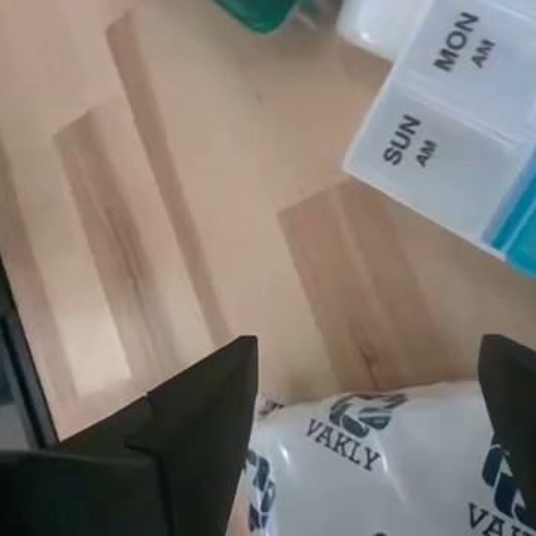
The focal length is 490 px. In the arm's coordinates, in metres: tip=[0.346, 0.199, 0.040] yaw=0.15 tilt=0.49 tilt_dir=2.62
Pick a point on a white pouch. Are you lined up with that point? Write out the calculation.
White pouch: pixel (441, 453)
Spot straight below the gripper: (419, 319)
Offset right in the picture ≈ 0.014 m
Offset up in the picture ≈ -0.028 m
Picture right, in the arm's axes = (cos(yaw), sin(yaw)) = (cos(0.15), sin(0.15)) = (0.989, 0.149)
Picture up, in the arm's axes = (-sin(yaw), cos(yaw)) = (-0.149, 0.989)
Move = offset right * picture right + offset up * picture up = 0.014 * (0.989, 0.149) + (-0.028) * (-0.149, 0.989) = (0.018, -0.026) m
Goal = tip + move = (0.346, 0.199) + (0.018, -0.026) = (0.364, 0.173) m
Distance to move = sqrt(0.018^2 + (-0.026)^2) = 0.032 m
Lined up (within 0.02 m)? 0.032 >= 0.02, so no
